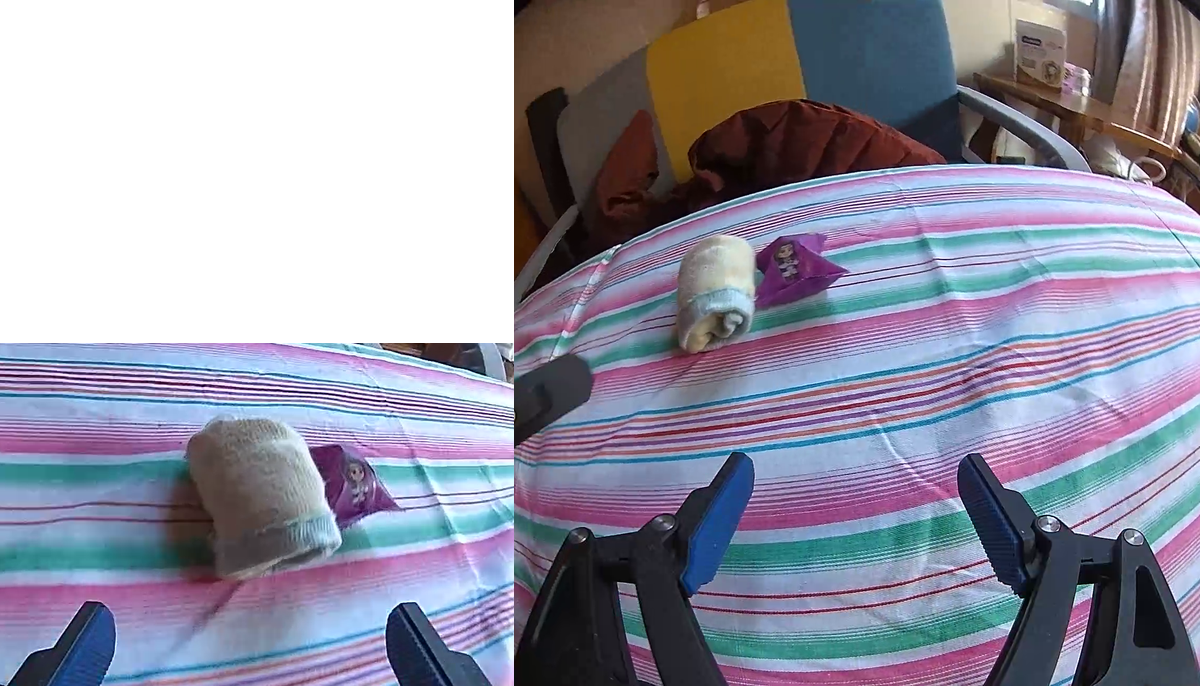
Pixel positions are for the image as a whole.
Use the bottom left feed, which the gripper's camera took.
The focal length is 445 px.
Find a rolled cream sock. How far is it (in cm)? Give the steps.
Location: (259, 497)
Opposite edges: (237, 417), (282, 565)
Size in the image = sqrt((282 - 237)^2 + (565 - 417)^2) = 155 px
Actual size: about 6.9 cm
Depth = focal length * actual size / size in the image = 445 * 6.9 / 155 = 19.8 cm
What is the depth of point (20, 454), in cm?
19.4
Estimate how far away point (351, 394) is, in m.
0.319
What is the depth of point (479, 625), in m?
0.230
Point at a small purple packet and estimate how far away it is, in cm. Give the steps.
Location: (357, 484)
Opposite edges: (341, 445), (367, 516)
Size in the image = sqrt((367 - 341)^2 + (516 - 445)^2) = 76 px
Actual size: about 3.9 cm
Depth = focal length * actual size / size in the image = 445 * 3.9 / 76 = 22.8 cm
